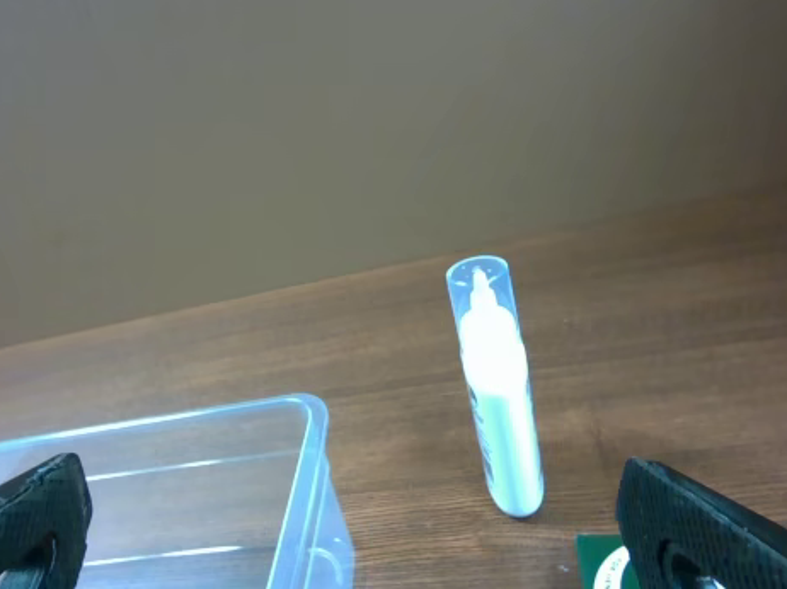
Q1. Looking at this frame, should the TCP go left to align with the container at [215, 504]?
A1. Yes.

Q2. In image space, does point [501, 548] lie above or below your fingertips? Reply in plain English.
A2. In the picture, point [501, 548] is below the fingertips.

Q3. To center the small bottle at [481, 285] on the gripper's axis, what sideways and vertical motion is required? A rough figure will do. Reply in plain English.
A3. Move 5 cm right and 4 cm down.

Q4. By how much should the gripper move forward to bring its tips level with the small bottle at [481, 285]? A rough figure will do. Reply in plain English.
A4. 17 cm in the pointing direction.

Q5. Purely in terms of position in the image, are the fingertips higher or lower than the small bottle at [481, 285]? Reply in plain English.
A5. The fingertips are lower in the image.

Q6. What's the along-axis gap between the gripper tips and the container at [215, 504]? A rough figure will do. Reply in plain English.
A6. Around 17 cm forward.

